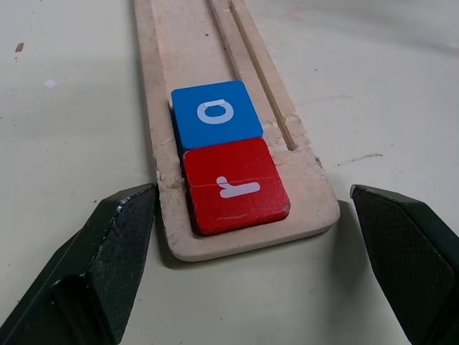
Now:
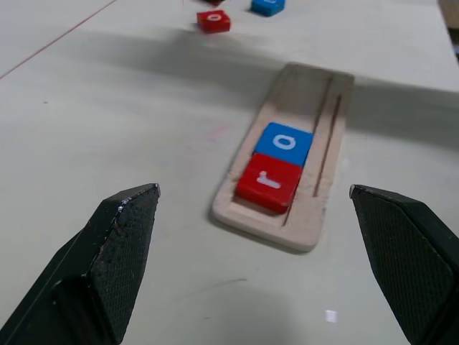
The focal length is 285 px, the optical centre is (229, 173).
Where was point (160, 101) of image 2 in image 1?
out of view
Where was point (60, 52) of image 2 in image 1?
out of view
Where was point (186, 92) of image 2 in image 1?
out of view
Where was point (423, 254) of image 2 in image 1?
on the gripper
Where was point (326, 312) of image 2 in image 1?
out of view
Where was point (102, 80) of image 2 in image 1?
out of view
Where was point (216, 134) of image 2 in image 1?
[296, 11]
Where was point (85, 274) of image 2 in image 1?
on the gripper
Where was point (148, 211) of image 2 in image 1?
on the gripper
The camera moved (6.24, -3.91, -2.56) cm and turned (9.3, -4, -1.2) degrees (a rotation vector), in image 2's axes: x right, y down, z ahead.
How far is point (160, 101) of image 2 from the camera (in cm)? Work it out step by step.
In image 1: out of view, so can't triangulate
Estimated depth ≈ 22.1 cm
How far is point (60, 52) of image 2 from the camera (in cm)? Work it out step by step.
In image 1: out of view, so can't triangulate
Estimated depth ≈ 26.3 cm
